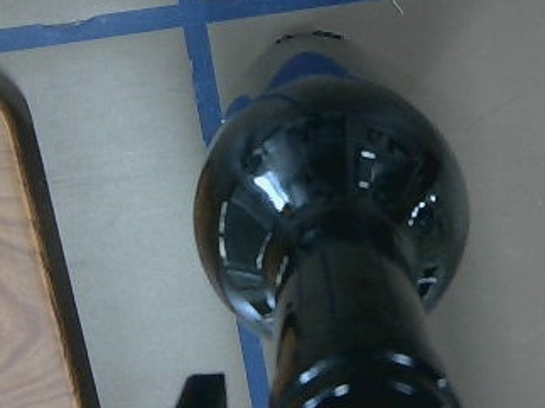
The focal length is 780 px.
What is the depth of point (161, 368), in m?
0.376
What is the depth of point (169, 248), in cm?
36.2
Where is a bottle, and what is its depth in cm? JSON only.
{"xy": [331, 208], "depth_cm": 17.4}
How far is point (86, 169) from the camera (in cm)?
35.0
